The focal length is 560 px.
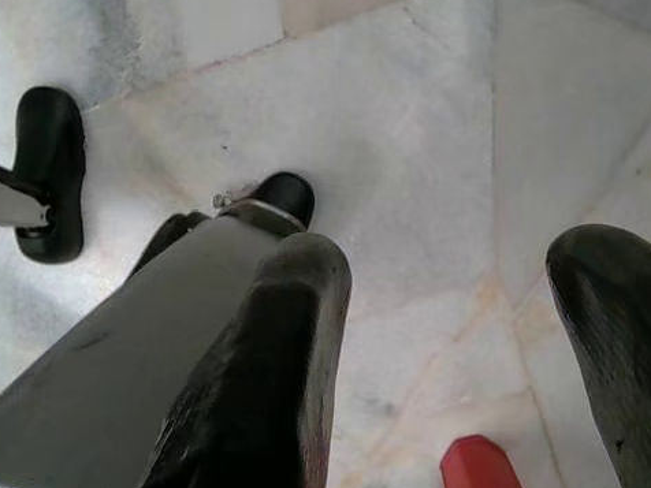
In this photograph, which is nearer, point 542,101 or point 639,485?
point 639,485

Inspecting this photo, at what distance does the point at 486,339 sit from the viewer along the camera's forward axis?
665mm

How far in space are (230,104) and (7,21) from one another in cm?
24.8

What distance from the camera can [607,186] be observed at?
61.2 centimetres

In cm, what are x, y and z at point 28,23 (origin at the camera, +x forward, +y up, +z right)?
(60.6, 23.4, -31.5)

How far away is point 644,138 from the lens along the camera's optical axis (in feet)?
1.959

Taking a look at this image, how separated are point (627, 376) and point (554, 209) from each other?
0.594 metres

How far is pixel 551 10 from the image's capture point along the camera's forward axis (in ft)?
1.871

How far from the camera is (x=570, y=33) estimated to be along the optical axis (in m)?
0.575

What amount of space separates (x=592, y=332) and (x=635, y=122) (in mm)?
610

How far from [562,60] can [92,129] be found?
52.1 cm

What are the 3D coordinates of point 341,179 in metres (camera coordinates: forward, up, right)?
(0.629, 0.073, 0.018)

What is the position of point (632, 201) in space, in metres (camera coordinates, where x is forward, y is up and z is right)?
(0.615, 0.048, 0.351)

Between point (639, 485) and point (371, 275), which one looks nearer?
point (639, 485)

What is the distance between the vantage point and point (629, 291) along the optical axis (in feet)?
0.238

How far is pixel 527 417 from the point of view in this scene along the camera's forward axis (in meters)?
0.681

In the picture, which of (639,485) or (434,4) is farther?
(434,4)

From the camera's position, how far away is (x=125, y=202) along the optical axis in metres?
0.651

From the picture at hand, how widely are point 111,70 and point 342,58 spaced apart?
0.250 meters

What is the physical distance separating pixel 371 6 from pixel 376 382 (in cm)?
44.0

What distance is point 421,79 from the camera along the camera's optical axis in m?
0.595
